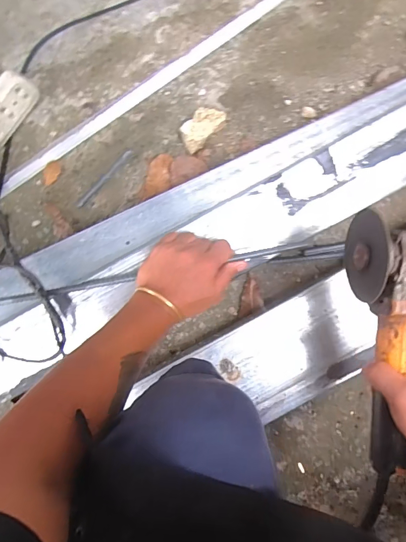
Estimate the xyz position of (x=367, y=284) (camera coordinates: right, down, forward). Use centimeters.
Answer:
(17.8, 1.5, 40.7)

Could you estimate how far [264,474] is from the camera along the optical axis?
0.301m

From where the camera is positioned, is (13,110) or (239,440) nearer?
(239,440)

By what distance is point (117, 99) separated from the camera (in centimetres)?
63.9

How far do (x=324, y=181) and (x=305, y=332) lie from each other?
9.14 inches

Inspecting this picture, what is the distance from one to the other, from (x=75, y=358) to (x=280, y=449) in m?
0.418

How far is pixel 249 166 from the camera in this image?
576 millimetres

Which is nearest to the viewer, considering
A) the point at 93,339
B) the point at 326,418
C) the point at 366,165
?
the point at 93,339

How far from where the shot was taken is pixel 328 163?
572mm

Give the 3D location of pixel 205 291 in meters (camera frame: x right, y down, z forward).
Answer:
(0.003, 0.025, 0.470)

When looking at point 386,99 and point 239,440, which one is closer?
point 239,440

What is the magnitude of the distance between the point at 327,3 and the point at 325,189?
33.2cm

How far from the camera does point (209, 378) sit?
0.343 m

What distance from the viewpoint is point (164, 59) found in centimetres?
64.8

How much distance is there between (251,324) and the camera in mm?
578

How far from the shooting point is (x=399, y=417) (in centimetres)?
37.4

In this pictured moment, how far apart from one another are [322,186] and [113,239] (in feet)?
1.081

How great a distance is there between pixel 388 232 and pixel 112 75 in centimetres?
51.8

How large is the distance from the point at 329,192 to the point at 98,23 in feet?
1.572

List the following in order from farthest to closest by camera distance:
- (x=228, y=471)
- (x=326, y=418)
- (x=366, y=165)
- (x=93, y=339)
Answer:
(x=326, y=418) → (x=366, y=165) → (x=93, y=339) → (x=228, y=471)

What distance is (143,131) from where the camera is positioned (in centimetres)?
63.0

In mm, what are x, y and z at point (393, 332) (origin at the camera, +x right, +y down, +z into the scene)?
(200, 65, 396)

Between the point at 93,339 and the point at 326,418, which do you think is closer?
the point at 93,339
